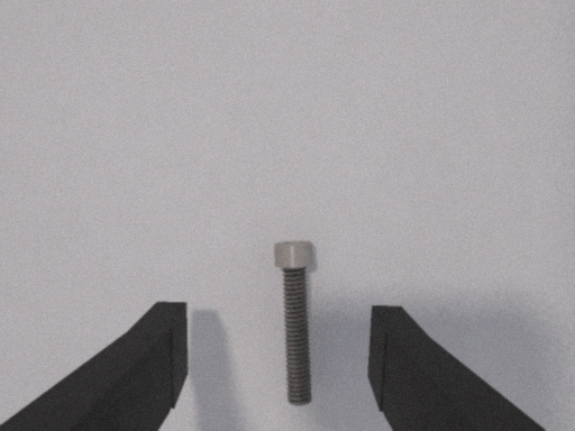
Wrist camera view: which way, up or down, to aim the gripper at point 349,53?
It's up.
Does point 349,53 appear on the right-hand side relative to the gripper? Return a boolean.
True
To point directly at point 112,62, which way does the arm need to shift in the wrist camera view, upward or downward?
That's a move up.
